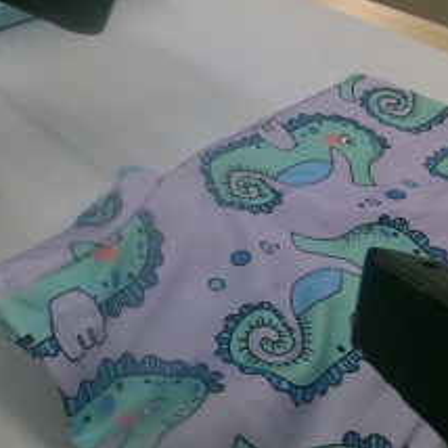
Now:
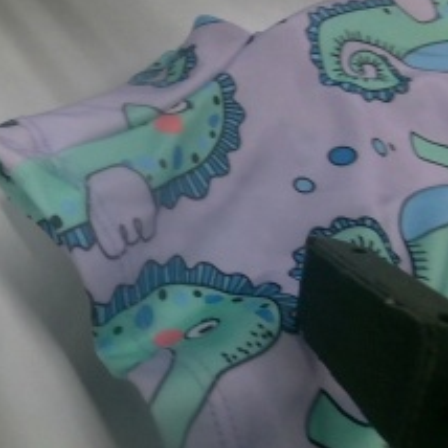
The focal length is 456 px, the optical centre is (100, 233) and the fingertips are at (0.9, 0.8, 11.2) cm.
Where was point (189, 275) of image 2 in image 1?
[139, 367]
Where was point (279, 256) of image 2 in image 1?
[205, 341]
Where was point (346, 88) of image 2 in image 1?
[237, 207]
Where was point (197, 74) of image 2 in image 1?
[123, 213]
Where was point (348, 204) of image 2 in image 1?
[250, 293]
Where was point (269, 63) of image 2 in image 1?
[176, 197]
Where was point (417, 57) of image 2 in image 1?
[286, 176]
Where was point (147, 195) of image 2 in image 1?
[96, 309]
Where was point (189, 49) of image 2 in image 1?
[115, 194]
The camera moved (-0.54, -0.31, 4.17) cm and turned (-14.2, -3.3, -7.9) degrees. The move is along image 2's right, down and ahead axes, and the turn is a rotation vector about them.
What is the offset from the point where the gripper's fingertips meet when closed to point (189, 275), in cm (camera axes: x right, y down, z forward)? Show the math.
Same point in image 1: (139, 367)
Lens distortion: small
Corrected for the turn = (139, 367) rotated by (14.2, 3.3, 7.9) degrees = (153, 257)
Shift in x = 153 − 189 = -36 px
Pixels from centre = 153 − 100 = 53 px
Depth = (focal length × move right − pixels from centre × move ahead) / shift = (456 × (-0.54) − 53 × 4.17) / (-36) = (-246.24 − 221.01) / (-36) = -467.25 / (-36) = 13.0 cm
Right of the camera = (x − centre x) × depth / focal length = (189 − 100) × 13.0 / 456 = 2.5 cm
Down from the camera = (y − centre y) × depth / focal length = (275 − 233) × 13.0 / 456 = 1.2 cm
From the fingertips = (right, down, depth) − fingertips = (2.5, 1.2, 13.0) − (0.9, 0.8, 11.2) = (1.6, 0.4, 1.8) cm
Between the fingers? no
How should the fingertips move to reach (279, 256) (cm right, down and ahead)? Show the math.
Same point in image 1: (205, 341)
Lens distortion: small
Corrected for the turn = (205, 341) rotated by (14.2, 3.3, 7.9) degrees = (221, 242)
Shift in x = 221 − 279 = -58 px
Pixels from centre = 221 − 100 = 121 px
Depth = (focal length × move right − pixels from centre × move ahead) / shift = (456 × (-0.54) − 121 × 4.17) / (-58) = (-246.24 − 504.57) / (-58) = -750.81 / (-58) = 12.9 cm
Right of the camera = (x − centre x) × depth / focal length = (279 − 100) × 12.9 / 456 = 5.1 cm
Down from the camera = (y − centre y) × depth / focal length = (256 − 233) × 12.9 / 456 = 0.7 cm
From the fingertips = (right, down, depth) − fingertips = (5.1, 0.7, 12.9) − (0.9, 0.8, 11.2) = (4.2, -0.1, 1.7) cm
Between the fingers? no
